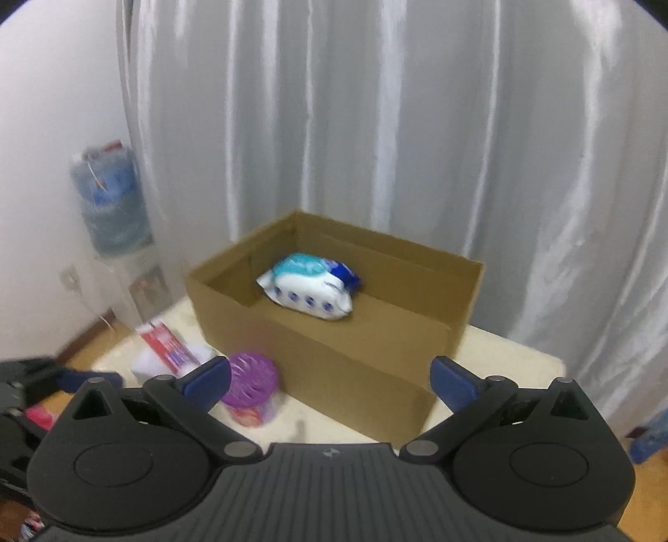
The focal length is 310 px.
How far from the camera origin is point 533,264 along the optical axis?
0.430 meters

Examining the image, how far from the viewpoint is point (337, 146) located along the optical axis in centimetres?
50.6

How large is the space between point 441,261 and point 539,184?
0.215 meters

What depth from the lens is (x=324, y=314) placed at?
418 millimetres

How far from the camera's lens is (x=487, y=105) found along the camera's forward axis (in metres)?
0.388

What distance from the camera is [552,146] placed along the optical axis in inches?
13.89

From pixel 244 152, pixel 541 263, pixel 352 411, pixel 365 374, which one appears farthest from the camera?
pixel 244 152

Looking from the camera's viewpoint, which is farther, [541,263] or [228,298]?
[541,263]

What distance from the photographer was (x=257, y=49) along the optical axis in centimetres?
46.2

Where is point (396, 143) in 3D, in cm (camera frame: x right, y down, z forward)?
(9.7, -22.5, 45.8)

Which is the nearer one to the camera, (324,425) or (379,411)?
(379,411)

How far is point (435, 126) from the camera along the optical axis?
0.430m

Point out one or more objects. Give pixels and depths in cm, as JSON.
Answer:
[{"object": "brown cardboard box", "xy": [334, 355], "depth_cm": 24.6}, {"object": "blurred red toothpaste tube", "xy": [168, 343], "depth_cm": 31.1}]

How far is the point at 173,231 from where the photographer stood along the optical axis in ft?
2.728

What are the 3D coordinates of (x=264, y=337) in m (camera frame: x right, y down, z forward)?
(-0.070, 0.053, 0.294)

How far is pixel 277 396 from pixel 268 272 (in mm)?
199

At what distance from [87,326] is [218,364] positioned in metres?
1.402

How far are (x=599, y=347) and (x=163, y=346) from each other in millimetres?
733
